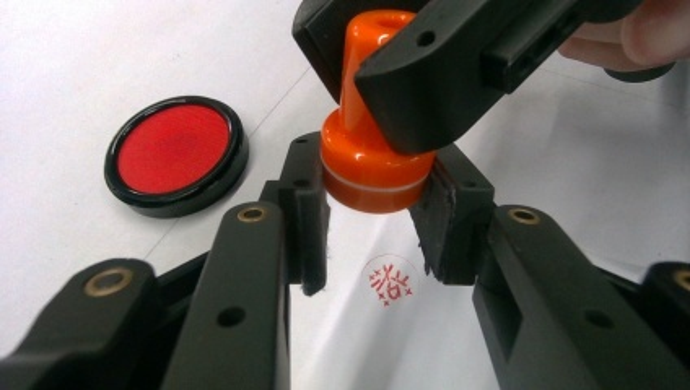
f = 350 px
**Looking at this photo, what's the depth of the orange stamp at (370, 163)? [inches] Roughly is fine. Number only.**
3

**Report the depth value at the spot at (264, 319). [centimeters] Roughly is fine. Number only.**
5

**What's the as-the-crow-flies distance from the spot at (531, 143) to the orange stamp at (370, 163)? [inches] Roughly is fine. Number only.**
5

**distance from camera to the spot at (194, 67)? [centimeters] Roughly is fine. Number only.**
22

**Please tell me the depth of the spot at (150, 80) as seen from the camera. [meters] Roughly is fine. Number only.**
0.22

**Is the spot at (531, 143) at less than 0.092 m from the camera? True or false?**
False.

